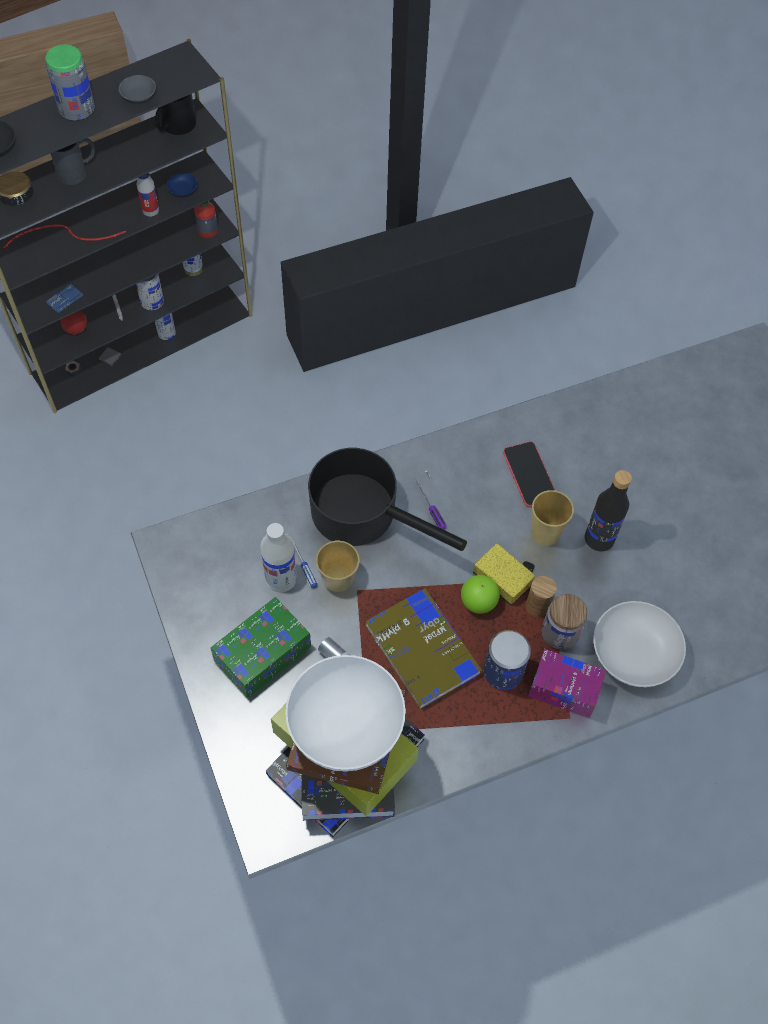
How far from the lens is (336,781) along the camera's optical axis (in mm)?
1906

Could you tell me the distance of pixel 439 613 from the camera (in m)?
2.191

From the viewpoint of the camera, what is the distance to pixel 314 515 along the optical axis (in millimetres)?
2262

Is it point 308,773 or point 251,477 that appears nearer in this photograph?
point 308,773

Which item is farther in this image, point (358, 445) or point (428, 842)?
point (358, 445)

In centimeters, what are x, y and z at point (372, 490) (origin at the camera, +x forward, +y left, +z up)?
(234.2, 2.3, 4.3)

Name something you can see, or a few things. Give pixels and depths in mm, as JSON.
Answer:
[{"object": "screwdriver", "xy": [306, 570], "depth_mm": 2240}, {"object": "box", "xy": [261, 646], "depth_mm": 2110}]

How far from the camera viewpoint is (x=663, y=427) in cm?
243.6

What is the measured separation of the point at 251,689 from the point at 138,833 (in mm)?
870

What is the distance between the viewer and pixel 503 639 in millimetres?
2073

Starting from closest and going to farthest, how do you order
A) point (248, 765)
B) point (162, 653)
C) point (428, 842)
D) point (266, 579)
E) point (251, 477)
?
point (248, 765) → point (266, 579) → point (428, 842) → point (162, 653) → point (251, 477)

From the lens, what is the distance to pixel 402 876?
2740 mm

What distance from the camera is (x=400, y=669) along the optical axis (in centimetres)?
213.5

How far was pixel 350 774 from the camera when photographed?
1.893 m

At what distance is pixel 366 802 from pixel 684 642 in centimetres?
67.3

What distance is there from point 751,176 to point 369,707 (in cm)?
270.7

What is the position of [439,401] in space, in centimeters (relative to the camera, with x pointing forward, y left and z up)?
(340.3, -16.1, 32.1)

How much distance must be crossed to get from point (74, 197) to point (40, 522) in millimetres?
886
